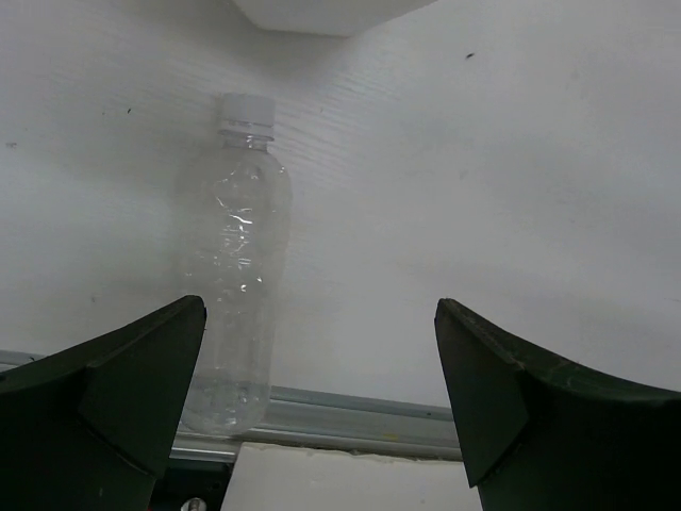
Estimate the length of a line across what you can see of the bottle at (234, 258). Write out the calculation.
Actual span ~ 25.0 cm
Opposite edges: (234, 94), (234, 433)
Span in the image = 433 - 94 = 339 px
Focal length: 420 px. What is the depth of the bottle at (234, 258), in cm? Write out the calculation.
Distance from the camera = focal length * actual span / span in the image = 420 * 25.0 / 339 = 31.0 cm
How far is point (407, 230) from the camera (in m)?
0.326
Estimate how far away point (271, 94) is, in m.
0.273
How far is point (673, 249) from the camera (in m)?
0.410
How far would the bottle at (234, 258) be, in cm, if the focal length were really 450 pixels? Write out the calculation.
Distance from the camera = focal length * actual span / span in the image = 450 * 25.0 / 339 = 33.2 cm
